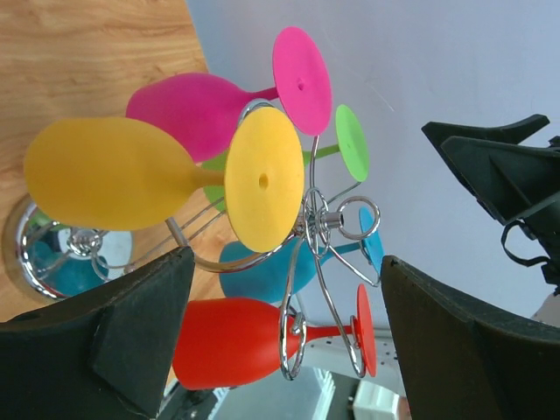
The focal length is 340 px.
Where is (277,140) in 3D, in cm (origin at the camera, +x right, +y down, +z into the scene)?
(-0.4, -3.9, 18.4)

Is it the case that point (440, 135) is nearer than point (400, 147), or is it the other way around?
point (440, 135)

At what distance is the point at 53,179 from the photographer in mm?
207

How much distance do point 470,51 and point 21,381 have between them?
680mm

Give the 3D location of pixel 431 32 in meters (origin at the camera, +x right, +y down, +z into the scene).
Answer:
(0.246, -0.303, 0.568)

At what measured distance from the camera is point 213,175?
7.95 inches

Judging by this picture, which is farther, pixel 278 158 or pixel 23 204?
pixel 23 204

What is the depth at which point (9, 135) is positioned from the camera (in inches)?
14.35

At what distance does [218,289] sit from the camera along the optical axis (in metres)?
0.650

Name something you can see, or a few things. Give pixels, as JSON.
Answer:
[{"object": "yellow glass", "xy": [114, 174]}, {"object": "red glass", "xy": [232, 343]}]

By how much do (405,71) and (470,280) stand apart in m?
0.460

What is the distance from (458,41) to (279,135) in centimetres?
53.2

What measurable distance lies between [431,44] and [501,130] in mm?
304

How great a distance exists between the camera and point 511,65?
1.786 feet

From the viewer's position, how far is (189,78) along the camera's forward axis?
0.285 meters

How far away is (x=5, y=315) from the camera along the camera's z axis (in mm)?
348

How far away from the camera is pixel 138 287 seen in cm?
9.6

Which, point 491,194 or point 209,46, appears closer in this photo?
point 491,194
